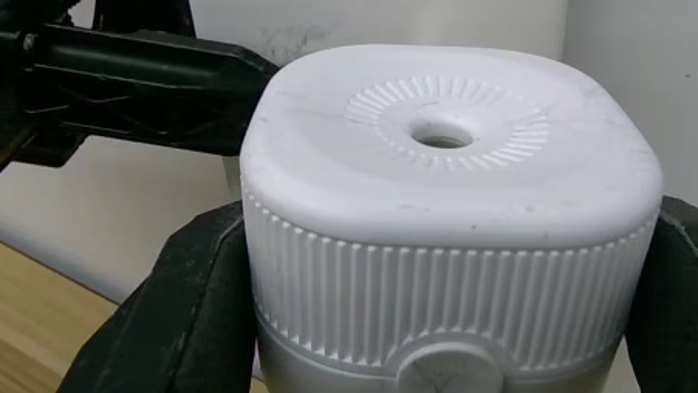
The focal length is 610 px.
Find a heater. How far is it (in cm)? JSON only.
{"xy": [449, 228], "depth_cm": 6.6}
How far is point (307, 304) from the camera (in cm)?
7.3
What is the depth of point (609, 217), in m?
0.069
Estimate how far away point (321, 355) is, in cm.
7.5
